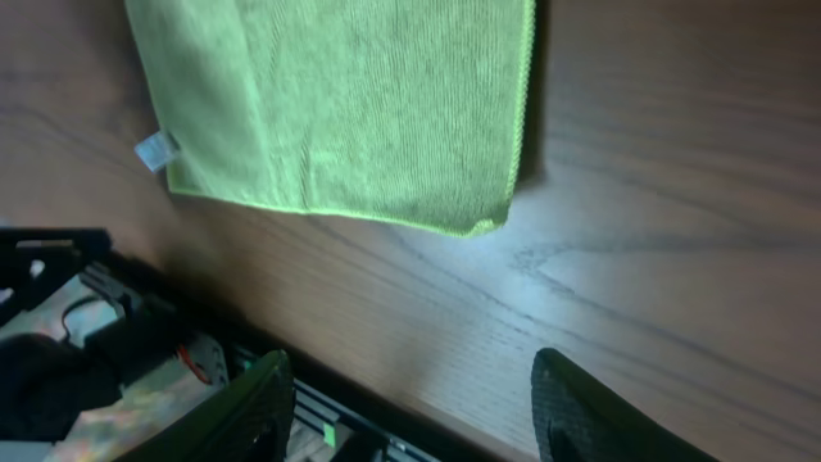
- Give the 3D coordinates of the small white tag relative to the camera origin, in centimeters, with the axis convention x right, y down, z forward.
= -20.0, -6.4, 33.0
